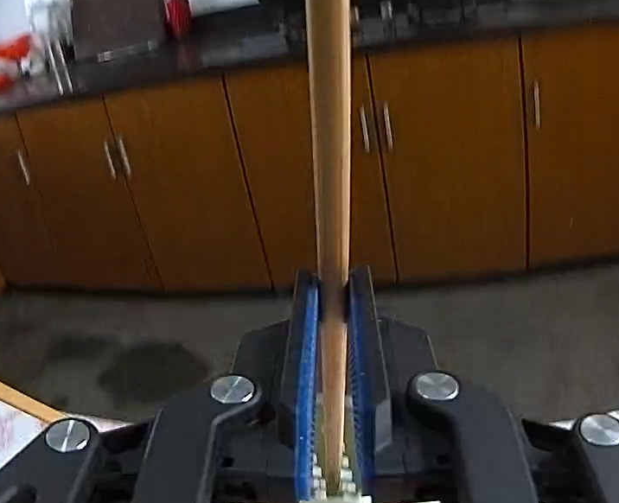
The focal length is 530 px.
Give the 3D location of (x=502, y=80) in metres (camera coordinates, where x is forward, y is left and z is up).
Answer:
(1.178, -0.467, 0.400)

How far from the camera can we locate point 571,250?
139.1cm

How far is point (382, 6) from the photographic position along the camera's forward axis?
133.0cm

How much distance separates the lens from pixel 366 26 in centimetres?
127.4

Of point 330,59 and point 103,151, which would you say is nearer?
point 330,59

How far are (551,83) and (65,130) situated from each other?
1378mm

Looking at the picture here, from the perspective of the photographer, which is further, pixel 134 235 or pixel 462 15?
pixel 134 235

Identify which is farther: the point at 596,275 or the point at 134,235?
the point at 134,235

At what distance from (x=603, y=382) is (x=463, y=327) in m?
0.412

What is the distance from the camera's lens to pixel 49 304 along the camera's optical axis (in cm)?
184.1

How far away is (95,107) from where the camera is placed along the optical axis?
1.414 meters

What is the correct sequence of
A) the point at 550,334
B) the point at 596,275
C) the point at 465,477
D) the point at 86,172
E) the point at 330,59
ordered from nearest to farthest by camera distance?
the point at 465,477 < the point at 330,59 < the point at 550,334 < the point at 596,275 < the point at 86,172

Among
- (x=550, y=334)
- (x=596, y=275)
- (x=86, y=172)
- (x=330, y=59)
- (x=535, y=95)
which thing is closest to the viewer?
(x=330, y=59)

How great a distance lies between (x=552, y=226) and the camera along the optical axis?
1364 millimetres

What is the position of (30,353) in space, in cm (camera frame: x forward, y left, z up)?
(160.0, 92.5, -37.9)

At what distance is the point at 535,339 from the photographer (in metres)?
1.280

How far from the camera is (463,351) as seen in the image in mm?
1311

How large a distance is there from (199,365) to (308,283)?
142.4 centimetres

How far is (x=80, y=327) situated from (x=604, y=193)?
1.676m

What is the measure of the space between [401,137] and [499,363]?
0.619 metres

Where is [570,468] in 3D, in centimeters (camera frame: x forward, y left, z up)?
(6.9, -3.8, -3.5)

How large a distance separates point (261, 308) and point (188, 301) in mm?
270

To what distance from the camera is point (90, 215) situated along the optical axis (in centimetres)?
162.7
